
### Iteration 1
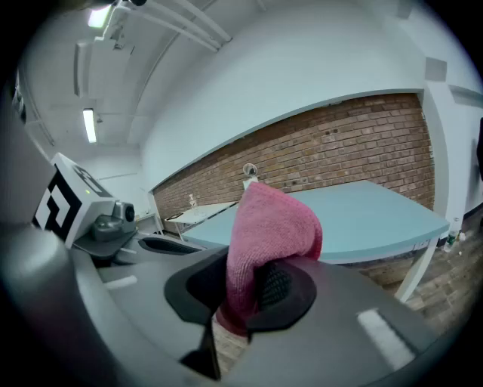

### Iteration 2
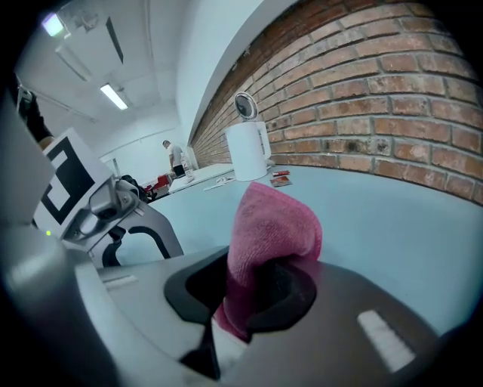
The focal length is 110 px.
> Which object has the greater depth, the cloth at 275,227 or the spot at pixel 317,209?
The spot at pixel 317,209
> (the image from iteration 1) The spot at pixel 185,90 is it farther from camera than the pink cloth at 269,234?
Yes
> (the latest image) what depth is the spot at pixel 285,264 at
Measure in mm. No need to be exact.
Approximately 64 mm
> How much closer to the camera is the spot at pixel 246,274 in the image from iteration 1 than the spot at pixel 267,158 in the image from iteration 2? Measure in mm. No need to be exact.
423 mm
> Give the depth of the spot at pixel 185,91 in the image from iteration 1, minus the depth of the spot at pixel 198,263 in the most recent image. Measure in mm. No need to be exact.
1222 mm
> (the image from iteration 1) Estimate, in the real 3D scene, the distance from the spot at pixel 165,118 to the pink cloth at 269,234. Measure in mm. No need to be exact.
Approximately 2569 mm
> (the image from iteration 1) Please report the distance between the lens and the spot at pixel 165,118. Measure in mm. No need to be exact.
Approximately 1678 mm
